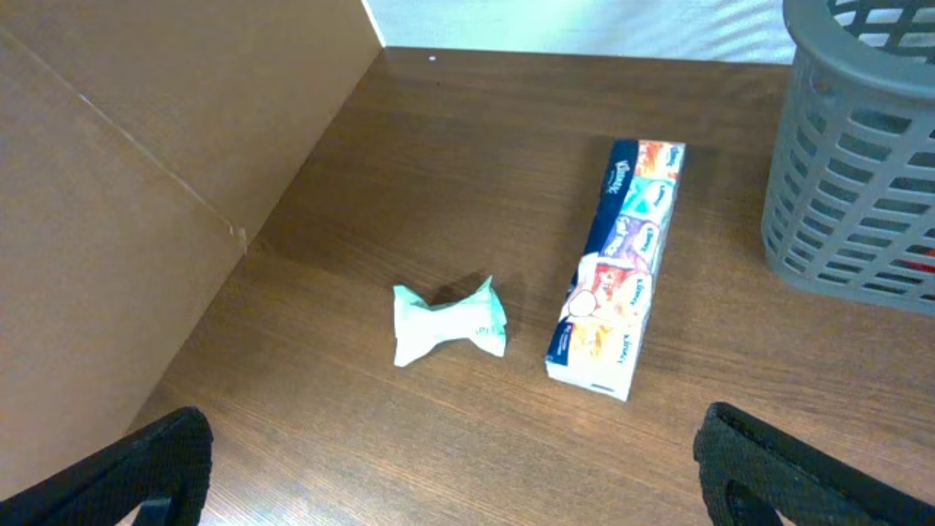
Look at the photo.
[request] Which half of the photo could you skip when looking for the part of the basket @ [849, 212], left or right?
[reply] Left.
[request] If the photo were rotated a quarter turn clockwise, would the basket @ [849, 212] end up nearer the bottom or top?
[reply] Bottom.
